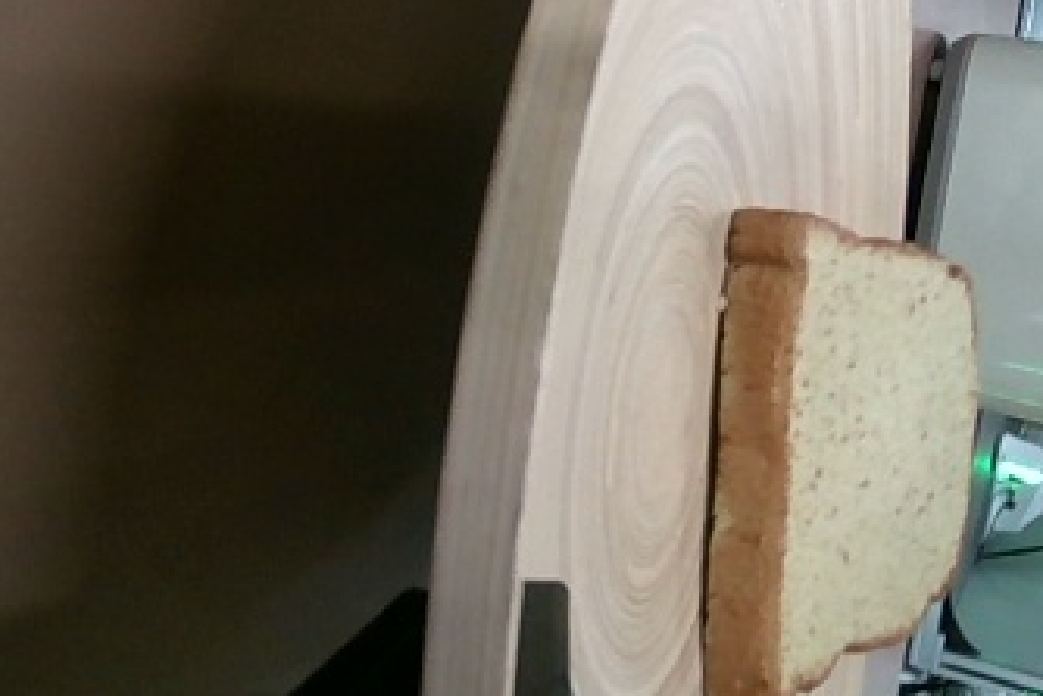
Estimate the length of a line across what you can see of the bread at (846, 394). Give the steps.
Real size ≈ 9.4 cm
Endpoints: (831, 667), (856, 240)
Size in the image = √((856 - 831)² + (667 - 240)²) = 428 px
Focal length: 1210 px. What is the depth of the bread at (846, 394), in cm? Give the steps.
Distance from the camera = focal length × real size / size in the image = 1210 × 9.4 / 428 = 26.6 cm
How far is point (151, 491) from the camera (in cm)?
17.1
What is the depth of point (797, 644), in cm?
25.0
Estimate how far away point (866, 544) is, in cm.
27.1
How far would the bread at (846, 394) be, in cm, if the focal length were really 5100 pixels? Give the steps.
Distance from the camera = focal length × real size / size in the image = 5100 × 9.4 / 428 = 112.0 cm
